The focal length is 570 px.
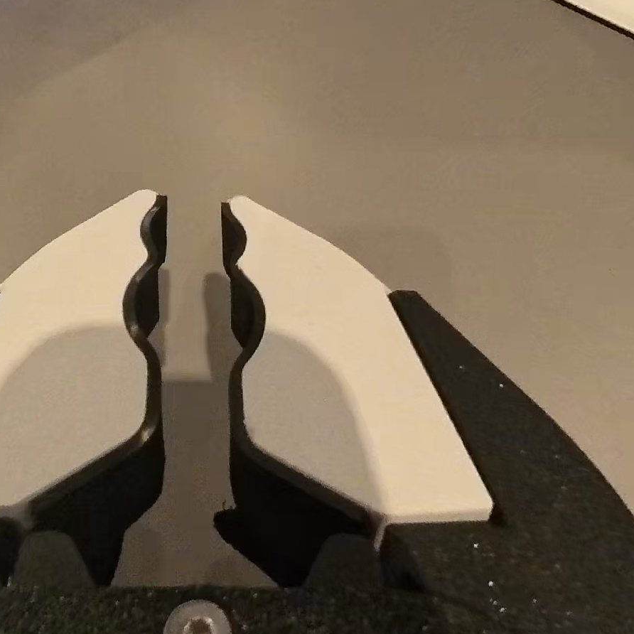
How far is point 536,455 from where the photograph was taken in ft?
0.255

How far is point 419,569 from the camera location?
6.4 cm

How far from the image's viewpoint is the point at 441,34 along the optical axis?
0.318m

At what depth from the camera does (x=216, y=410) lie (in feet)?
0.615

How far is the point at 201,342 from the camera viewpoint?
0.649 ft

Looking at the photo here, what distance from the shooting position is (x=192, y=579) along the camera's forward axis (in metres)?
0.163

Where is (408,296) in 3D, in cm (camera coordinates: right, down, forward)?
(1.4, -0.4, 9.8)

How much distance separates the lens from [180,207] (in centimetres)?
22.6

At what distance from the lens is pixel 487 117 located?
0.287 m

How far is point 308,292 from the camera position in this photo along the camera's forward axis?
96mm

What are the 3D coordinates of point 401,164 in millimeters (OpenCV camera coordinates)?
(35, -70, 260)

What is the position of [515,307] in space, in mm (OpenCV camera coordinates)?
(70, -6, 232)
